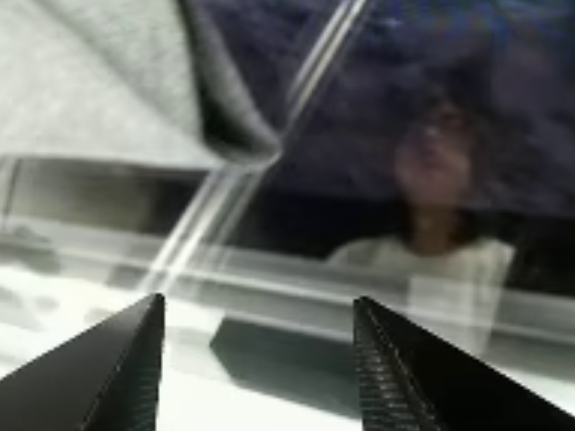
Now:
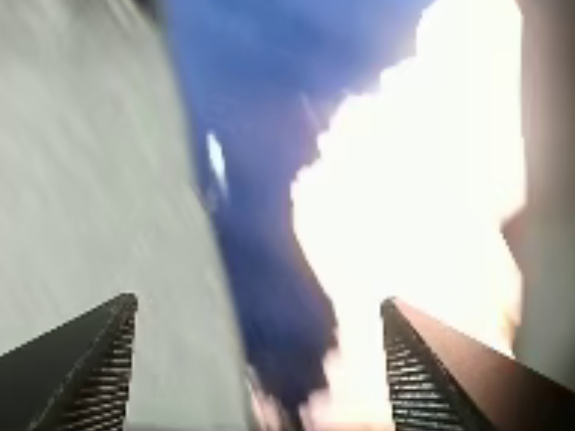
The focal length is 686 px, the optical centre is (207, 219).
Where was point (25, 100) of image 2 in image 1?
out of view
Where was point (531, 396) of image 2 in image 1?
on the gripper
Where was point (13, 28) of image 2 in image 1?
out of view
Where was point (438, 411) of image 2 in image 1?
on the gripper
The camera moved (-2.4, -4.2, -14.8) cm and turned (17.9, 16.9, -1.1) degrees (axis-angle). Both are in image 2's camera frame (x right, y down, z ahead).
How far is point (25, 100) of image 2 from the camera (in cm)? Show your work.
In image 1: out of view, so can't triangulate
Estimated depth ≈ 27.7 cm
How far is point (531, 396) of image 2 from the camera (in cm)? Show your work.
In image 1: it moves with the camera, so can't triangulate
Estimated depth ≈ 11.4 cm
